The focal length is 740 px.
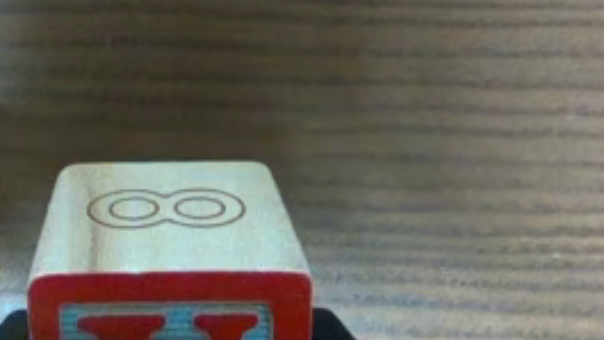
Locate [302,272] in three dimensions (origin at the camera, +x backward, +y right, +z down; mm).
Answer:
(-78, 0, 10)

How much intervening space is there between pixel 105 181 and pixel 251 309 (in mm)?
30

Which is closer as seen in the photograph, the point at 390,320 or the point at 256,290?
the point at 256,290

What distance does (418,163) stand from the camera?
0.469ft

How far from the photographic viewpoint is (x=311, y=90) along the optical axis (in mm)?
137

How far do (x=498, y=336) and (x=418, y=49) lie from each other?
0.184ft

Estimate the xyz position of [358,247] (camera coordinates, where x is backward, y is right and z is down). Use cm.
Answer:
(-14.3, 1.0, 1.4)

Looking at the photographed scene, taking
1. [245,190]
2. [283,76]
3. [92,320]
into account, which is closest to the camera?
[92,320]

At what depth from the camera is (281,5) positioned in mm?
133

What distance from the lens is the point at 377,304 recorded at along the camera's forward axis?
0.478 ft

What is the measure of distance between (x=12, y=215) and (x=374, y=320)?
7.0cm

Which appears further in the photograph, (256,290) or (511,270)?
(511,270)

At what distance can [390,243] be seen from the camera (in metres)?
0.144

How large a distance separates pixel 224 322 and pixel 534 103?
9.0 cm

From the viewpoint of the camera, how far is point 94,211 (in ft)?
0.287

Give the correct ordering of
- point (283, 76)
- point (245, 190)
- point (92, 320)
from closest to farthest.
point (92, 320), point (245, 190), point (283, 76)

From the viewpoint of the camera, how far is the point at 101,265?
0.246 ft

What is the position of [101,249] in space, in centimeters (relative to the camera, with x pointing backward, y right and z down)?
(-7.8, -2.2, 0.9)

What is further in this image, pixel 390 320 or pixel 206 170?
pixel 390 320

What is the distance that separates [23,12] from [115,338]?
7.2 centimetres

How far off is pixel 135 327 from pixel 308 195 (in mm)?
68

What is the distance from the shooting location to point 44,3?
0.407ft

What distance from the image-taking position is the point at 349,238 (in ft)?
0.468
